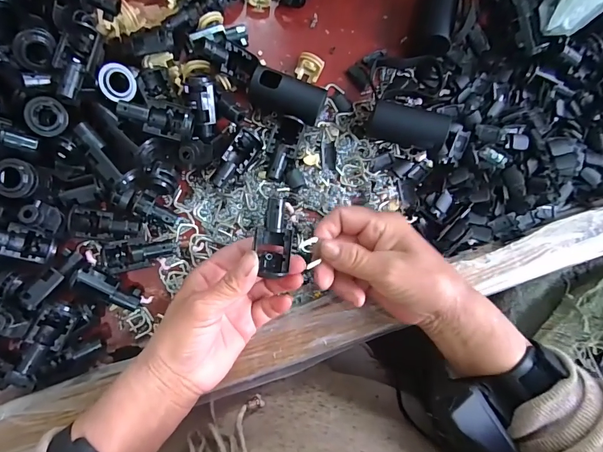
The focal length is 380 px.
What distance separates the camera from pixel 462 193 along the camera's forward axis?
0.349m

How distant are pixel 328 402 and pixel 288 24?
338 millimetres

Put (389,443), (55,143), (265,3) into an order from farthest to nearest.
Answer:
(265,3), (389,443), (55,143)

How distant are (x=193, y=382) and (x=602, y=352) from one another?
348 mm

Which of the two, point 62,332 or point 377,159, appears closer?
point 62,332

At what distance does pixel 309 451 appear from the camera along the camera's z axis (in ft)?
0.867

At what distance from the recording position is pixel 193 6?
32.3cm

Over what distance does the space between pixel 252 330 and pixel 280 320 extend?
0.034 m

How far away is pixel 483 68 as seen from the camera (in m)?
0.363

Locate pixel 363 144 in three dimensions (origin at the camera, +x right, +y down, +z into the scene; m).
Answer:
(0.053, -0.071, 0.341)

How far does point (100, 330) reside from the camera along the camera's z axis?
0.296 meters

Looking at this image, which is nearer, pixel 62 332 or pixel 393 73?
pixel 62 332

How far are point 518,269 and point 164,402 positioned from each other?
31.2cm

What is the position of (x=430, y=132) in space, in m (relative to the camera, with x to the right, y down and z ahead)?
(0.103, -0.074, 0.317)

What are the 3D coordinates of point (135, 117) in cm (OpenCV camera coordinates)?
(-12.2, -7.9, 26.8)

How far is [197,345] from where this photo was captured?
23.4cm

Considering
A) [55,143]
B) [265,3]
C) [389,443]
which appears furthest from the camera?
[265,3]

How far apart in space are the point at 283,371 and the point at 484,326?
15.6 centimetres

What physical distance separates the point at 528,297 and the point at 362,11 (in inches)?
13.24

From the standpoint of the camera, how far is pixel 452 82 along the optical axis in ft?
1.159

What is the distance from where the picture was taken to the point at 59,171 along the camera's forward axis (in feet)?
0.945

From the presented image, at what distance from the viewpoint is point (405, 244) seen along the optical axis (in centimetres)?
26.3
